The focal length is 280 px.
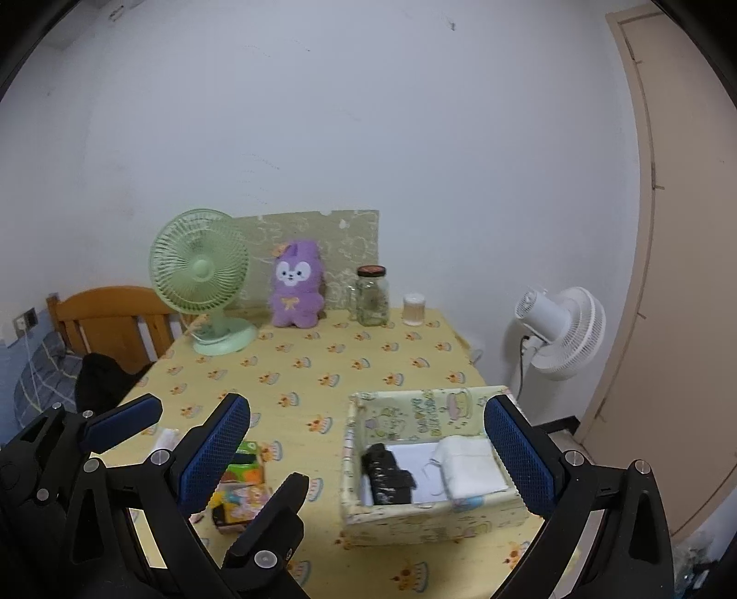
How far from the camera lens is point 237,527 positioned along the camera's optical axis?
0.219 m

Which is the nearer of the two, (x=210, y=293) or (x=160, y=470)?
(x=160, y=470)

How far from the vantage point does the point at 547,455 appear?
66mm

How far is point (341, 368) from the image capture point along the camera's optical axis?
0.542 m

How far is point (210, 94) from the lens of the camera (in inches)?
20.66

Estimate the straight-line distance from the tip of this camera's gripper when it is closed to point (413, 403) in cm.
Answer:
20.9

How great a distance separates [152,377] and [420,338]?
617mm

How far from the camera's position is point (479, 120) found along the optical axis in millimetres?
607

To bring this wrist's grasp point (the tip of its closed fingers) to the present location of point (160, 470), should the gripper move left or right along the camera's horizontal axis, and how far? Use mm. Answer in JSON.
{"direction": "left", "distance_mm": 60}

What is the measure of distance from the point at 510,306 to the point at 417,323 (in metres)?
0.363

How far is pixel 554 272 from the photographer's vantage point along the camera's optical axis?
794mm

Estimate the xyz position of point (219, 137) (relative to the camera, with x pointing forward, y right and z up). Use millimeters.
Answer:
(589, -400, 491)

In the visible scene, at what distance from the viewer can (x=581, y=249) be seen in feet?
2.500

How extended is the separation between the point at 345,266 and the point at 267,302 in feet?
0.829

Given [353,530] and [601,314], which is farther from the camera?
[601,314]

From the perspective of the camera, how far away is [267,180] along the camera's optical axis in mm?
659

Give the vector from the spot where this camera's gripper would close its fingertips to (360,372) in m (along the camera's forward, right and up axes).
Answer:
(0.397, -0.011, -0.070)

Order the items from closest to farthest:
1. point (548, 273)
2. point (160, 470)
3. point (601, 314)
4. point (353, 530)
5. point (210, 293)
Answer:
point (160, 470) < point (353, 530) < point (210, 293) < point (601, 314) < point (548, 273)

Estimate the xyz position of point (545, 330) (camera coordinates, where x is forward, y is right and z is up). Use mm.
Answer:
(668, 492, -38)

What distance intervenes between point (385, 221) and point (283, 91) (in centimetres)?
46.9

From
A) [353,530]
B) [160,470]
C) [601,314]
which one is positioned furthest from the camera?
[601,314]

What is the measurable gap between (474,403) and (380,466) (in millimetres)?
138

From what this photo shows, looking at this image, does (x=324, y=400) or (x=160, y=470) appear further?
(x=324, y=400)

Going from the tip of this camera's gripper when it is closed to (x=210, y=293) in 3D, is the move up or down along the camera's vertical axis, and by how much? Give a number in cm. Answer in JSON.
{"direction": "up", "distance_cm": 8.1}

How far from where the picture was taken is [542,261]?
0.778 meters

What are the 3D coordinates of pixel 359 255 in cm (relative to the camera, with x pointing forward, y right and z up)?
(75.8, -1.9, 16.3)

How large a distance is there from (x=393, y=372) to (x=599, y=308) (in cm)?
60.8
